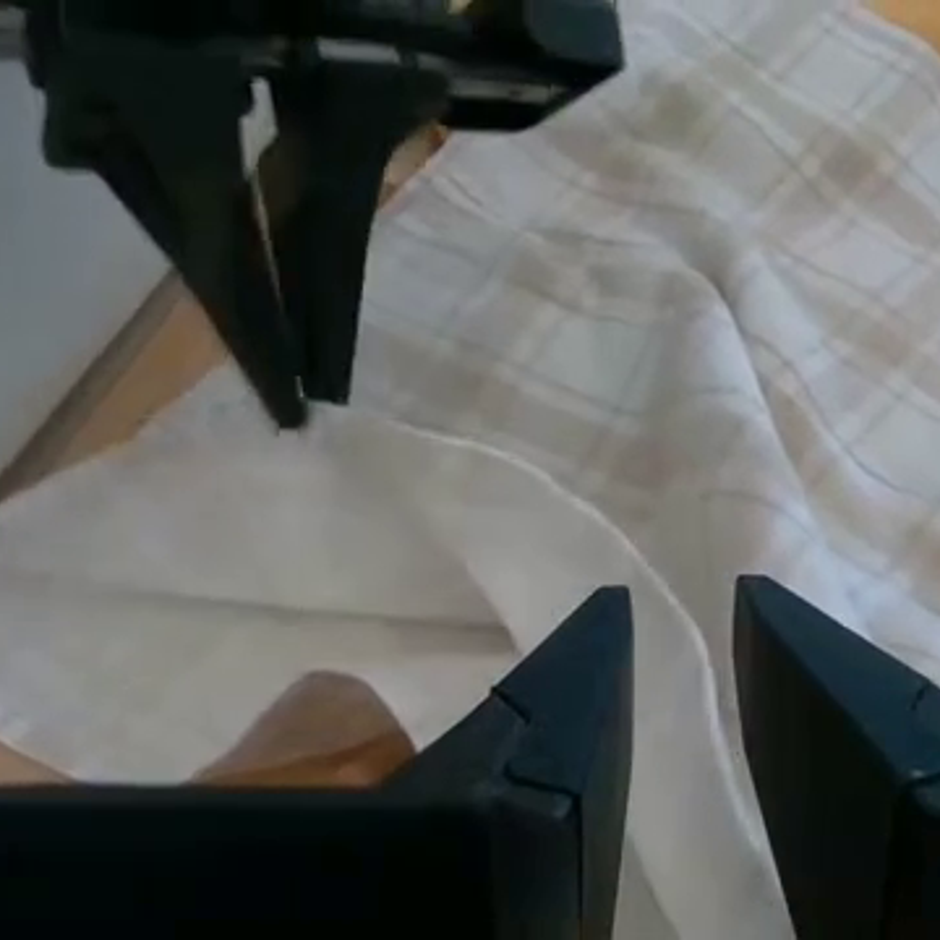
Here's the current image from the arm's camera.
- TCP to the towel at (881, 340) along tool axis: 9 inches.
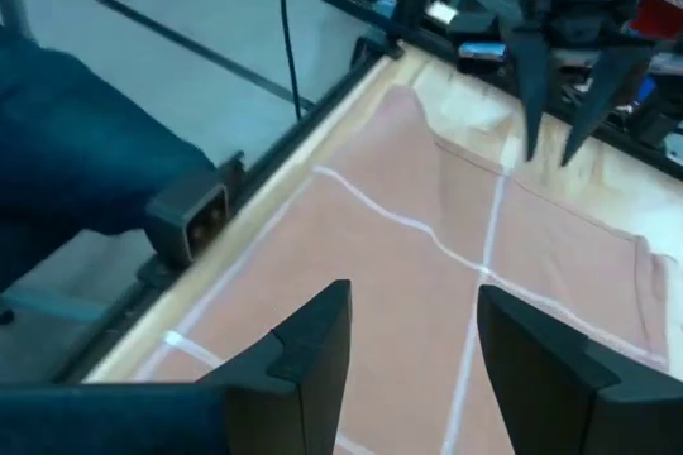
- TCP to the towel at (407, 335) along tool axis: 6 inches.
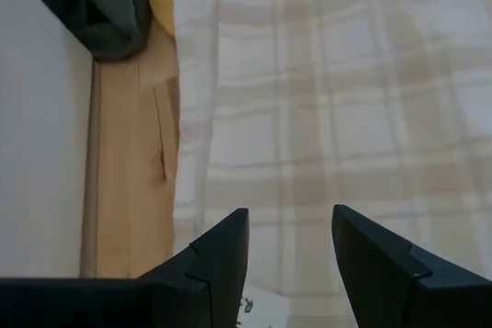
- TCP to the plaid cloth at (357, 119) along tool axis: 4 inches.
